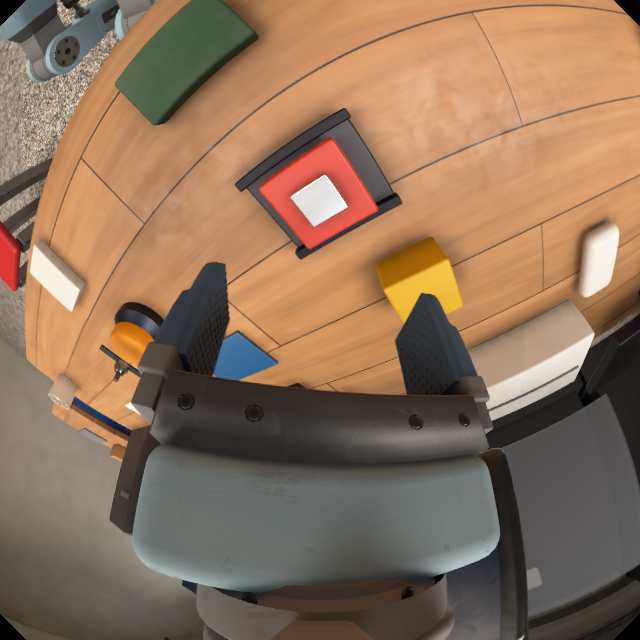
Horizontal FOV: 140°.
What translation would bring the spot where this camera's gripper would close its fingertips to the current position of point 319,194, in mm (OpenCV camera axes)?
(-1, -93, 61)

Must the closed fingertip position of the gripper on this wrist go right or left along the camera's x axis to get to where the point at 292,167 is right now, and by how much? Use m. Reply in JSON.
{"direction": "left", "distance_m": 0.023}

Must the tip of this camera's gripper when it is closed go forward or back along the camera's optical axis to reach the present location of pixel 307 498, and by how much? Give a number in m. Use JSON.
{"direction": "back", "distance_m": 0.084}

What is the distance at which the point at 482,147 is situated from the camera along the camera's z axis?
7.84 inches

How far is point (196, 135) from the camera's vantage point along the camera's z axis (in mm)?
198

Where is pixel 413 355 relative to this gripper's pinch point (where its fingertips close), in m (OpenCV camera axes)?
(0.046, 0.025, -0.009)

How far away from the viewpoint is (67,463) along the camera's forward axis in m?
2.11

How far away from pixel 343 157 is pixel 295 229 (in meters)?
0.08

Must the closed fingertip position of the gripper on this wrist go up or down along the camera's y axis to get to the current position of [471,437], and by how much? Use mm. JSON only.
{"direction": "down", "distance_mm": 42}

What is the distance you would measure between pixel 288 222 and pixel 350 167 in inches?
2.87

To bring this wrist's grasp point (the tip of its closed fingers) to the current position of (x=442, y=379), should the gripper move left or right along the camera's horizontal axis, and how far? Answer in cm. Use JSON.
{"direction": "right", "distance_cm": 4.9}

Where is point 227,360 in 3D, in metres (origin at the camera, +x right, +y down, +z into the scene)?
(-0.166, 0.073, 0.446)

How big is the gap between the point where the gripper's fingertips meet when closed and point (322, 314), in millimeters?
245

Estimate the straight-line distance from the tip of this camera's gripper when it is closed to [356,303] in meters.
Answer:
0.24

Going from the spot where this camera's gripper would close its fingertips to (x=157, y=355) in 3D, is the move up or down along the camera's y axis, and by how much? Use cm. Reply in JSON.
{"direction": "down", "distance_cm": 1.8}

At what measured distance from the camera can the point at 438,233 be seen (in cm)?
28.0

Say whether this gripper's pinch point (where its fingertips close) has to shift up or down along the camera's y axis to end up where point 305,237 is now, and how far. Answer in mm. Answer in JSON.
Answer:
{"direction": "up", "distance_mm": 68}

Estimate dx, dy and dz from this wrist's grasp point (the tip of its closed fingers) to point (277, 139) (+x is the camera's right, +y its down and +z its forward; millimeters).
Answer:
(-42, -168, 79)

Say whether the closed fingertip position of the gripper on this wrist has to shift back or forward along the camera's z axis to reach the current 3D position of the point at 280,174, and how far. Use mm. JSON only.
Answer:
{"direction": "forward", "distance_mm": 58}

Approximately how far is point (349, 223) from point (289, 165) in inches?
2.89
